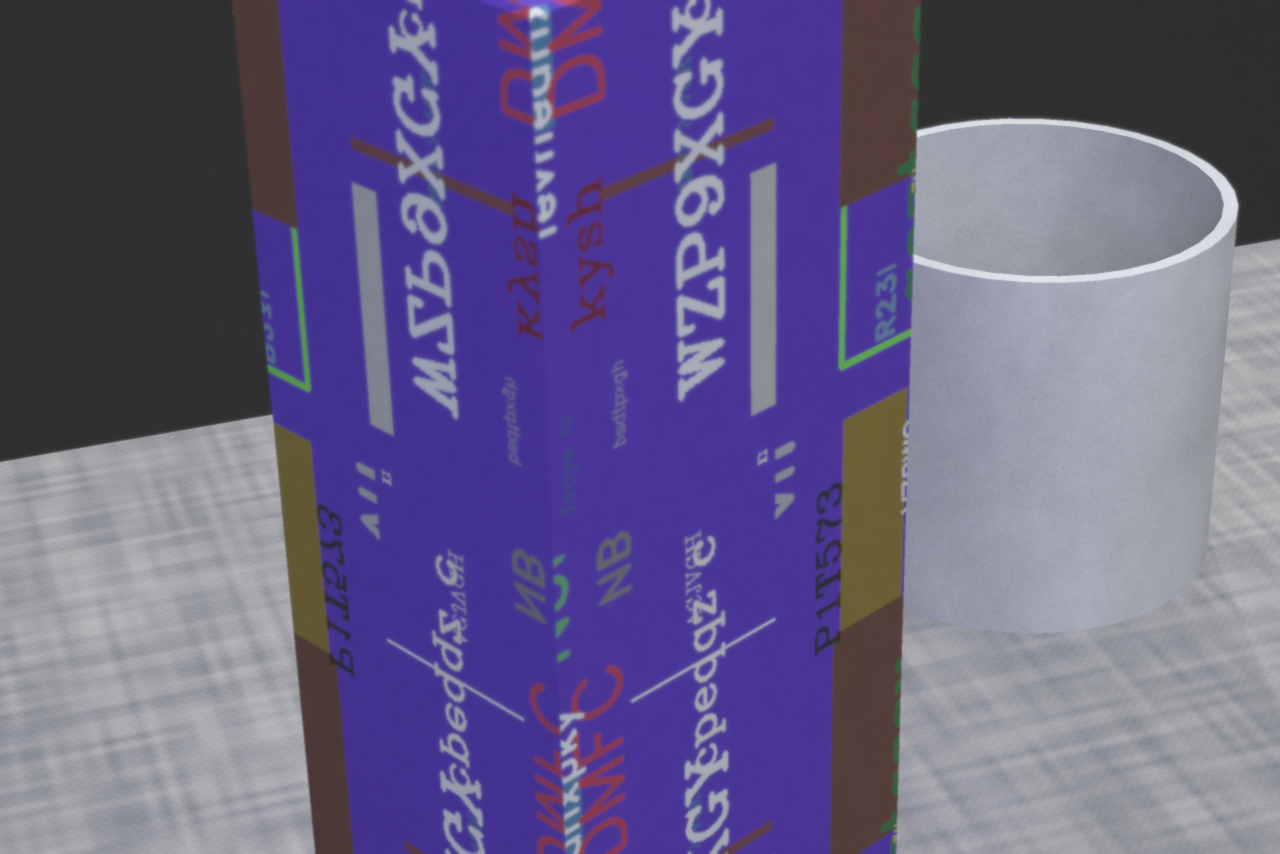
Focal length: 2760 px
- Out of the surface at (737, 502) and the mug at (1062, 372), which one is the farther away?
- The mug at (1062, 372)
- Give the depth of the surface at (18, 228) relative to the camera.
- 259.3cm
- Quick one: depth of the surface at (1171, 207)?
- 62.1cm
- Is the surface at (434, 372) more remote from the camera than the surface at (276, 552)? Write 1 for yes and 0 for no.
- 0
- how far apart the surface at (1278, 222) and the mug at (1062, 372)
- 204.6cm
- What's the length of the vector from the surface at (18, 228) to the surface at (1171, 207)?
- 209.8cm
- Guess how far the surface at (825, 225) is from the lens.
- 40.8cm
- If I'm looking through this camera, how far away is the surface at (1278, 222)?
- 254.4cm
